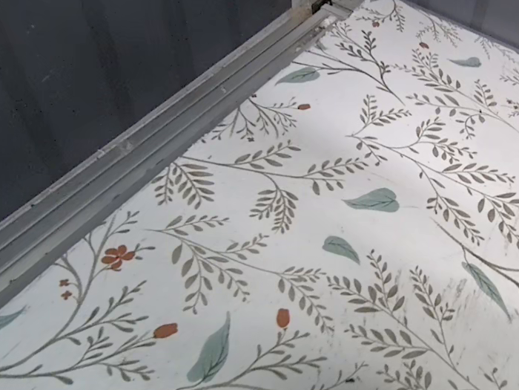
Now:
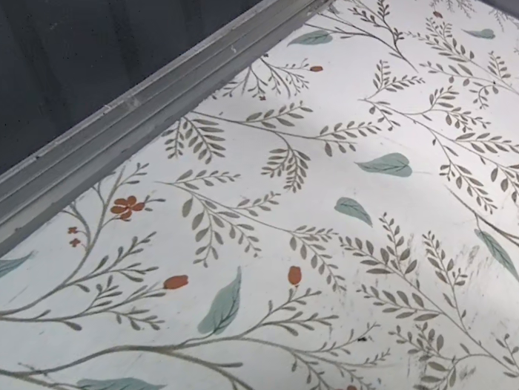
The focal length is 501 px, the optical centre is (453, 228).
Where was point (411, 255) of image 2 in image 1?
[399, 292]
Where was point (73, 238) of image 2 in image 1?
[65, 290]
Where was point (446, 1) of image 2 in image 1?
[432, 31]
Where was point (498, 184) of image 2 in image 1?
[485, 215]
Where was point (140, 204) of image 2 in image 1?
[130, 253]
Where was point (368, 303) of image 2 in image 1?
[356, 343]
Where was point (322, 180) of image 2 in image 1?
[310, 220]
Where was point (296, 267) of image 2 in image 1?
[284, 309]
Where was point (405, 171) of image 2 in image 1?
[392, 206]
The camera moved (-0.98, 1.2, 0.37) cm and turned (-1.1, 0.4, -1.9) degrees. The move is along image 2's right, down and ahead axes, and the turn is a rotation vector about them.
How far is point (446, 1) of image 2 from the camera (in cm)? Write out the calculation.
Same point in image 1: (432, 31)
Lens distortion: small, but non-square pixels can throw off triangulation
Depth ≈ 41.9 cm
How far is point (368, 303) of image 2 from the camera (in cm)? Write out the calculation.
Same point in image 1: (356, 343)
Lens distortion: small, but non-square pixels can throw off triangulation
Depth ≈ 24.0 cm
